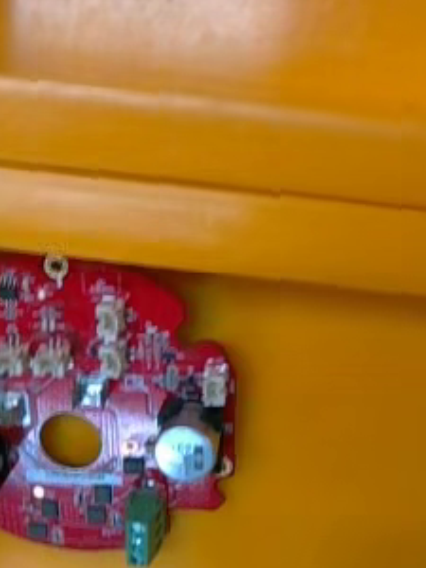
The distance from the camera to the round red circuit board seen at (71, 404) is 20.2cm.
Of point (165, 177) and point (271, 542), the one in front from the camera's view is point (165, 177).
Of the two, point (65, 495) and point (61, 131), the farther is point (65, 495).
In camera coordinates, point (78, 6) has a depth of 19.5cm.
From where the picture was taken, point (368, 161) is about 13.2cm away.
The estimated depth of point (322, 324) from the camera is 19.8cm.
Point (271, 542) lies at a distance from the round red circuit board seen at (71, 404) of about 7.0cm.
